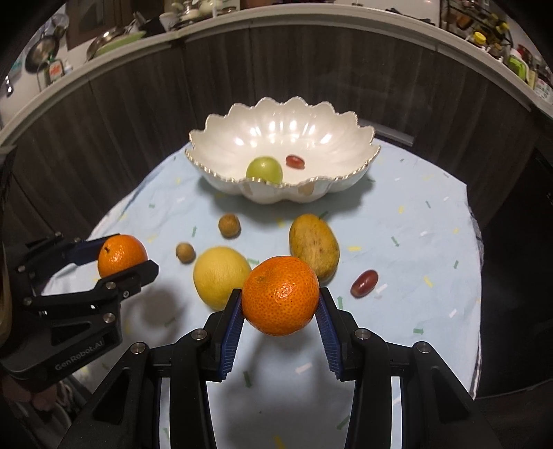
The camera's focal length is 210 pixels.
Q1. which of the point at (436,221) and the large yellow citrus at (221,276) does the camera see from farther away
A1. the point at (436,221)

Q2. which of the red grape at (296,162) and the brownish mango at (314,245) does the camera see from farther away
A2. the red grape

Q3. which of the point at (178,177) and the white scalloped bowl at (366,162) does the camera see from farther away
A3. the point at (178,177)

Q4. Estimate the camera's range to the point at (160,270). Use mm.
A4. ~220 mm

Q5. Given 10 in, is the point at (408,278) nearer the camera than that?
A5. yes

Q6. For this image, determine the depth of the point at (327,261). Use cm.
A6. ~19.4 cm

